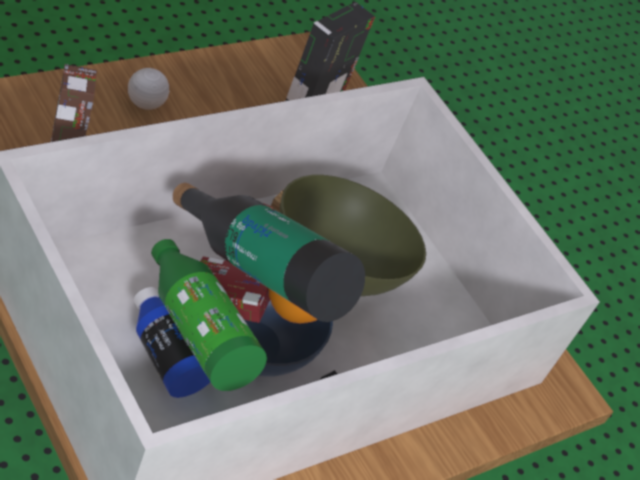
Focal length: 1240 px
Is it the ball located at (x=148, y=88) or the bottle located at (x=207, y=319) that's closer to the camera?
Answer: Out of the ball located at (x=148, y=88) and the bottle located at (x=207, y=319), closest to the camera is the bottle.
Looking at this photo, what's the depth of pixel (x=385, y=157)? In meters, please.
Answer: The estimated depth of pixel (x=385, y=157) from the camera is 1.8m.
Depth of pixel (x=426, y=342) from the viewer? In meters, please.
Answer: Pixel (x=426, y=342) lies at roughly 1.6m from the camera.
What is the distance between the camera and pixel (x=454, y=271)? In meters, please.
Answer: The distance between the camera and pixel (x=454, y=271) comes out to 1.7m.
